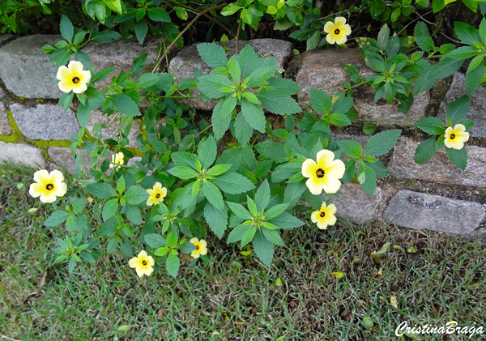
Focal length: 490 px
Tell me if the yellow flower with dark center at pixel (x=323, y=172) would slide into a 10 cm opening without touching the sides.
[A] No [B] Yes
B
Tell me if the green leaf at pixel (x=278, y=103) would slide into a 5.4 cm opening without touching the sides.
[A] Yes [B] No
A
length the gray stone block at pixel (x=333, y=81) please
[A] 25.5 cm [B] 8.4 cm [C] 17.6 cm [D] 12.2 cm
C
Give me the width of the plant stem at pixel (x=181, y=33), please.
0.4 cm.
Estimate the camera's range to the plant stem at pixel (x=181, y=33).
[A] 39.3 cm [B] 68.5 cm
B
